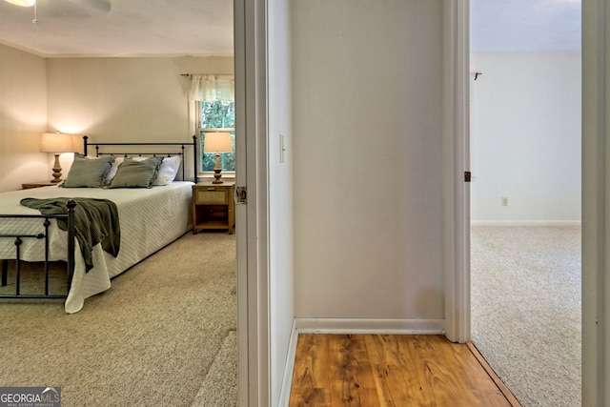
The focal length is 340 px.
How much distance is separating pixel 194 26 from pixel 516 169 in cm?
448

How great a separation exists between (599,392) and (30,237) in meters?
2.90

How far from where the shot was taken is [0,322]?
2016 millimetres

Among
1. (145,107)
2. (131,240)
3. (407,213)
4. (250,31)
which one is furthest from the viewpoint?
(145,107)

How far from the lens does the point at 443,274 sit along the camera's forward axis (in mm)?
1829

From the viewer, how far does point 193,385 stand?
57.1 inches

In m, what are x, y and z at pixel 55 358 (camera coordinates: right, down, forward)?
(-1.20, 0.75, 1.64)

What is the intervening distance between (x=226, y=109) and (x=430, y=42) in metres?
3.59

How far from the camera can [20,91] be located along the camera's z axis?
4.51 meters

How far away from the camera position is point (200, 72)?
187 inches

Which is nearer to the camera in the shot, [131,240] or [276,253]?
[276,253]

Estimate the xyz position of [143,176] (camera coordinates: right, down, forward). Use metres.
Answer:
(-1.82, -0.30, 3.85)

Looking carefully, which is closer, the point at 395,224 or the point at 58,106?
the point at 395,224

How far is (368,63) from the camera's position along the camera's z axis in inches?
71.4

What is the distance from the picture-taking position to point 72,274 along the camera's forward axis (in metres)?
2.23

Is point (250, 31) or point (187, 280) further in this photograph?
point (187, 280)

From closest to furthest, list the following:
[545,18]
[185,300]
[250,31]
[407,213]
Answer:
1. [250,31]
2. [407,213]
3. [185,300]
4. [545,18]

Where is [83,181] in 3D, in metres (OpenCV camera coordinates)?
(-2.46, -0.24, 3.80)

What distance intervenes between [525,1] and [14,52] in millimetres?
6010

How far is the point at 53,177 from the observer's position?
4.73 metres

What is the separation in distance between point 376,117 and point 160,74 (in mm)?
4016

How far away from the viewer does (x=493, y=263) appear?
10.3ft

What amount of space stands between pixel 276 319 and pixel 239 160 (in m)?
0.57
